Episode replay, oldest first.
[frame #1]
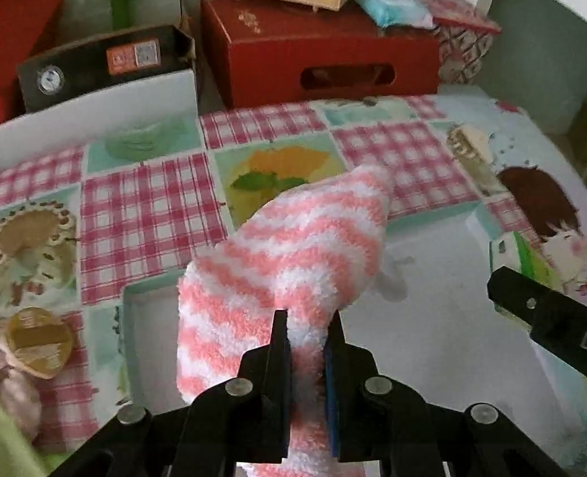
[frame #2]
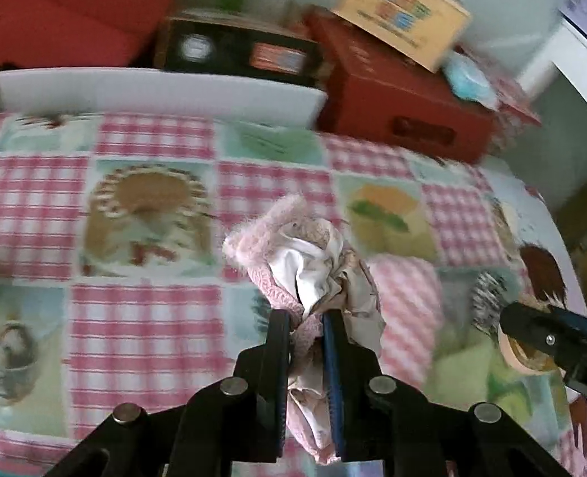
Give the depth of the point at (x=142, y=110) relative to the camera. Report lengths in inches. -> The depth of the point at (x=142, y=110) is 13.6 in.
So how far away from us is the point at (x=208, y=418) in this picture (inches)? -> From the viewpoint of this photo, the point at (x=208, y=418) is 2.6 in away.
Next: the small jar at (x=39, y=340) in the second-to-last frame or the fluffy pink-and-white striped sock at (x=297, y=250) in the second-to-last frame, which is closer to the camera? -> Measured from the camera, the closer of the small jar at (x=39, y=340) in the second-to-last frame and the fluffy pink-and-white striped sock at (x=297, y=250) in the second-to-last frame is the fluffy pink-and-white striped sock.
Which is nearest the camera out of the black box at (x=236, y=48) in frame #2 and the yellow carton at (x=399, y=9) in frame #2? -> Looking at the black box at (x=236, y=48) in frame #2 and the yellow carton at (x=399, y=9) in frame #2, what sits nearer the lens is the black box.
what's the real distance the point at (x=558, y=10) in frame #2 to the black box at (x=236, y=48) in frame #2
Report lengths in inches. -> The 3D distance between the point at (x=558, y=10) in frame #2 and the black box at (x=236, y=48) in frame #2 comes to 32.4 in.
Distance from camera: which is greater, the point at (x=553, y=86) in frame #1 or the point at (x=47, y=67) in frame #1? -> Of the point at (x=553, y=86) in frame #1 and the point at (x=47, y=67) in frame #1, the one sitting further away is the point at (x=553, y=86) in frame #1.
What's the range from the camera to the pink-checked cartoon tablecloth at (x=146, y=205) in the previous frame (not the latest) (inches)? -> The pink-checked cartoon tablecloth at (x=146, y=205) in the previous frame (not the latest) sits 10.5 in from the camera.
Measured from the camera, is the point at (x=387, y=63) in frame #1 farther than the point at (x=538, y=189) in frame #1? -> Yep.
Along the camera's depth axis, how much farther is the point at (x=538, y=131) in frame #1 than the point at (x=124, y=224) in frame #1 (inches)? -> The front-to-back separation from the point at (x=124, y=224) in frame #1 back to the point at (x=538, y=131) in frame #1 is 5.4 in.
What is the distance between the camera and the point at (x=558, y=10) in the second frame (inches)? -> Relative to the camera, the point at (x=558, y=10) in the second frame sits at a depth of 20.3 in.
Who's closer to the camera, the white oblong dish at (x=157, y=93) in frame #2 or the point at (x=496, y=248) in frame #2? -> For the white oblong dish at (x=157, y=93) in frame #2 versus the point at (x=496, y=248) in frame #2, closer to the camera is the white oblong dish at (x=157, y=93) in frame #2.
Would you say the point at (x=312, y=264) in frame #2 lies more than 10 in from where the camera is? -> Nope.
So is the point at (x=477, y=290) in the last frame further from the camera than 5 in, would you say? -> Yep.
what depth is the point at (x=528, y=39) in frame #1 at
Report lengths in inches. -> Along the camera's viewing axis, the point at (x=528, y=39) in frame #1 is 29.4 in out.
